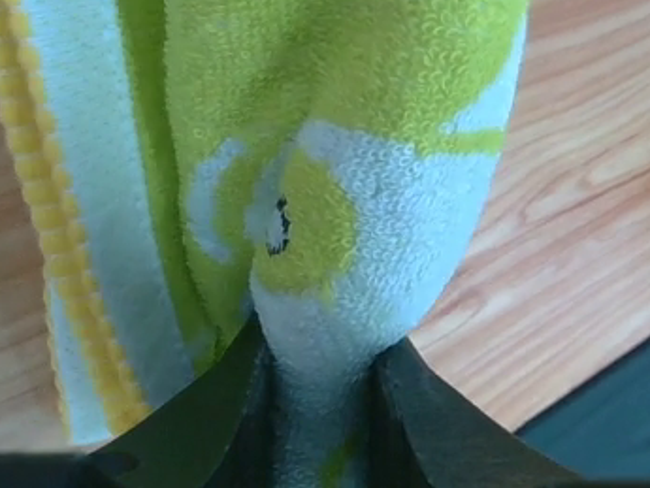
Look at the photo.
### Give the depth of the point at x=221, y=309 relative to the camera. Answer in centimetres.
12.7 centimetres.

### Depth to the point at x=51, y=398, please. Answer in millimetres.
141 millimetres.

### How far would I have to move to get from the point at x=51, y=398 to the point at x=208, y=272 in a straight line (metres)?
0.045 metres.

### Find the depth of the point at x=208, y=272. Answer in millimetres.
123 millimetres.

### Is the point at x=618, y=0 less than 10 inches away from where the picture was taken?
Yes.

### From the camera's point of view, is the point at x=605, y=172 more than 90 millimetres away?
Yes.

